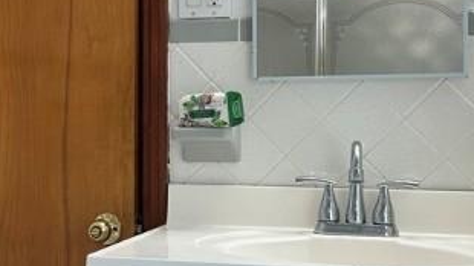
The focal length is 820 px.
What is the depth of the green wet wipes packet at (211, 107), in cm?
170.3
